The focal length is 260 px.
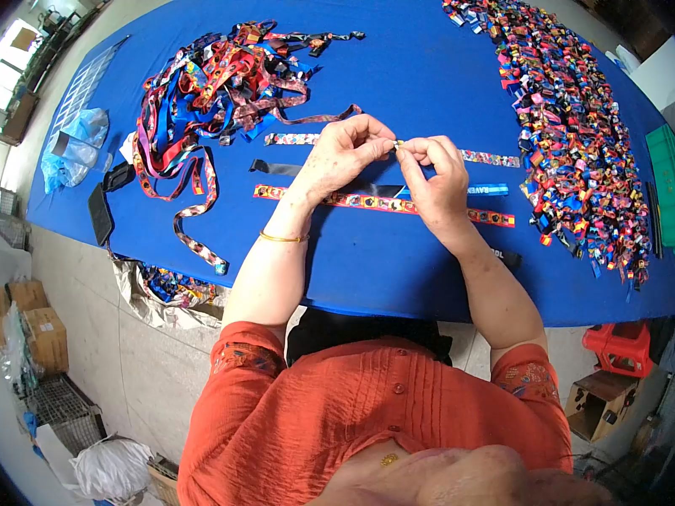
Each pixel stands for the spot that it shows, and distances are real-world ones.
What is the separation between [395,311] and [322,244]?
15.9 centimetres

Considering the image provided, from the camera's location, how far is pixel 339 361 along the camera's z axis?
11.35 inches

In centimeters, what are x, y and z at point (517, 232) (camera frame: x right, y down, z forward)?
(30.9, -3.3, 36.7)

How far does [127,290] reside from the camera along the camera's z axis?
78.3 cm

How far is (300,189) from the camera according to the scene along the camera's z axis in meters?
0.306

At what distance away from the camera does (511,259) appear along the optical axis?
0.361 m

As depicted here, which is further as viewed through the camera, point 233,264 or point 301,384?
point 233,264

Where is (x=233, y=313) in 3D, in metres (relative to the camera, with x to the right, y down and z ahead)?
(-0.152, 0.089, 0.350)

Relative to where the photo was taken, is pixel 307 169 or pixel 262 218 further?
pixel 262 218

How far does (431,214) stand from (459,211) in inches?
1.42

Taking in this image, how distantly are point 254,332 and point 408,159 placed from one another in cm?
30.1

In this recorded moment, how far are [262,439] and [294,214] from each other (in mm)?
254

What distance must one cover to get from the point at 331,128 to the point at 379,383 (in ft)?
0.990

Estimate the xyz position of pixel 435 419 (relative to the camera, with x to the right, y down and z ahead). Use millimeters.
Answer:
(101, 173, 214)

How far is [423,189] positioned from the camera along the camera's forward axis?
29.7 centimetres

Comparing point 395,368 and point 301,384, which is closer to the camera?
point 301,384

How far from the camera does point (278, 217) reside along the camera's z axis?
0.323 meters

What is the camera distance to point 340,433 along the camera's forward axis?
0.206 m

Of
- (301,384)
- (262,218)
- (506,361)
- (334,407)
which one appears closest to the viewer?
(334,407)

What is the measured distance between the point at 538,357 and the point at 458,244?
207mm

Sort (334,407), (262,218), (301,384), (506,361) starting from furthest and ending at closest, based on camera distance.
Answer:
(262,218)
(506,361)
(301,384)
(334,407)

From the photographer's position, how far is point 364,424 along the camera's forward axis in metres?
0.222

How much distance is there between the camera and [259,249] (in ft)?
1.101
